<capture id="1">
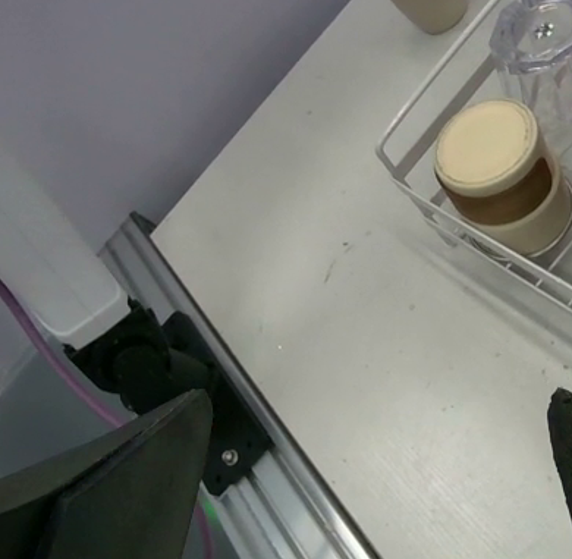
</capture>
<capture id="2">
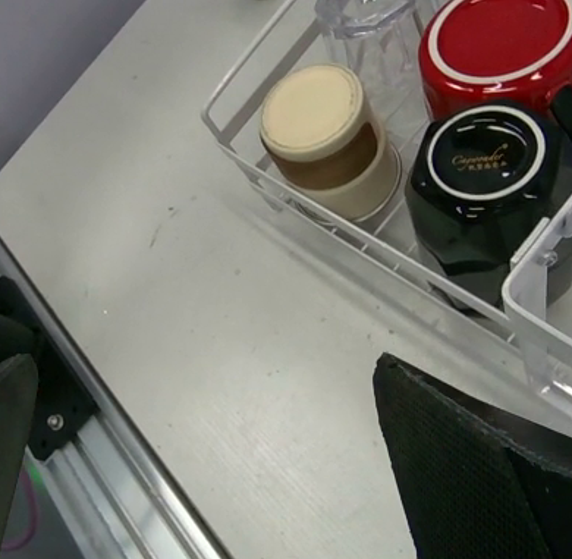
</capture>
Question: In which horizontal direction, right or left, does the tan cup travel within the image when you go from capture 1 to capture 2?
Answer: Left

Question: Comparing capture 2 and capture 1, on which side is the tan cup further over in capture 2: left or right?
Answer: Left

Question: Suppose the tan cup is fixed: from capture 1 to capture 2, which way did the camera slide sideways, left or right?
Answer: Right

